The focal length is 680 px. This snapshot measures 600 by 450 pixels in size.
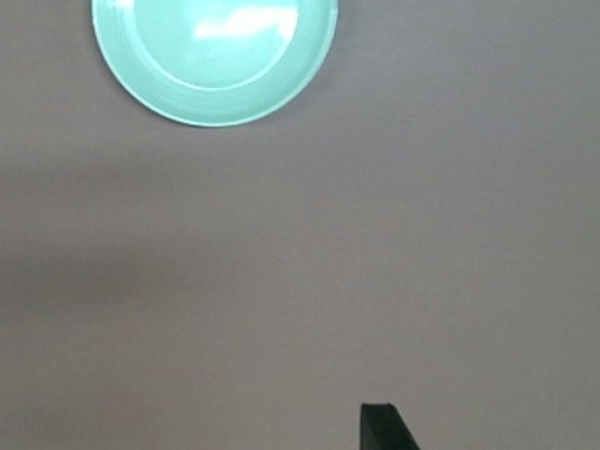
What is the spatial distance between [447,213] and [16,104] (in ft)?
1.262

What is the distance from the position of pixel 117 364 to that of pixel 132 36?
29.2 centimetres

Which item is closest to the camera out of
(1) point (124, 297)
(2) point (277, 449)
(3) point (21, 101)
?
(3) point (21, 101)

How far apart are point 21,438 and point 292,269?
294 mm

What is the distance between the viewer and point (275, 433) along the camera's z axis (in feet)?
2.100

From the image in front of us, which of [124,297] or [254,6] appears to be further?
[124,297]

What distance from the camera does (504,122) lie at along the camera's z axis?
0.606 m

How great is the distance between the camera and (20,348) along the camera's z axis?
59.4cm

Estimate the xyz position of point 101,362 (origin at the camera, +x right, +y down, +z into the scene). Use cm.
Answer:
(-17.9, 12.4, 60.6)

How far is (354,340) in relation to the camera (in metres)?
0.631

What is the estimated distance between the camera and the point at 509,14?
58.7 centimetres

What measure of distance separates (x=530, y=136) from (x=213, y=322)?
319mm

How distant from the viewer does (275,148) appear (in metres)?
0.586

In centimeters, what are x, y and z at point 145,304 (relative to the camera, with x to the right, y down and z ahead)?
(-13.8, 7.1, 60.0)

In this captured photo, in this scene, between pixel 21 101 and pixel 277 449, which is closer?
pixel 21 101

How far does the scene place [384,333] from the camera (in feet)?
2.077

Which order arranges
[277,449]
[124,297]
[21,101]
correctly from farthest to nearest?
[277,449]
[124,297]
[21,101]

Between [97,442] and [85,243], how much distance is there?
0.187 metres

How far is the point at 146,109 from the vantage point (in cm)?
56.5

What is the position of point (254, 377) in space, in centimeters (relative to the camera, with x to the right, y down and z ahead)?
(-4.3, 13.6, 62.6)

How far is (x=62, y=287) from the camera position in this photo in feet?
1.927

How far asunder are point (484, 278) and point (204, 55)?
314 millimetres
